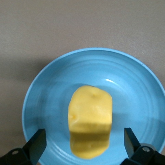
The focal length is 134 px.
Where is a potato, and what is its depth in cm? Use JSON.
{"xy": [90, 117], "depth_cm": 14.4}
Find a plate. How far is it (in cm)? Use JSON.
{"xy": [137, 89], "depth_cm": 18.1}
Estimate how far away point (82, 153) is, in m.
0.154
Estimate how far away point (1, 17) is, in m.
0.179
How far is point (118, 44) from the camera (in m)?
0.182
